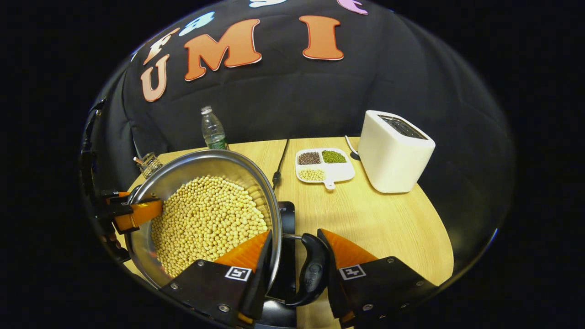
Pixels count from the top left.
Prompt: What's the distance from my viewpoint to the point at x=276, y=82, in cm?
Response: 44.3 cm

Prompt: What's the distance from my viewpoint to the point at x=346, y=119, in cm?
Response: 54.6 cm

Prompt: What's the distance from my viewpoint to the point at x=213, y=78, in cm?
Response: 40.9 cm

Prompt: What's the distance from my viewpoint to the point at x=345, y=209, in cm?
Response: 27.4 cm

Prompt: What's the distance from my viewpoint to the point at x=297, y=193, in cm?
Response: 32.3 cm

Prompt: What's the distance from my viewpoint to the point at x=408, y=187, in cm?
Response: 26.4 cm

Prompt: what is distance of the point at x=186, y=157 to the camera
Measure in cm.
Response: 20.2 cm

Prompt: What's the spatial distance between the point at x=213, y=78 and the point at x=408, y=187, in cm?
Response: 76.1 cm

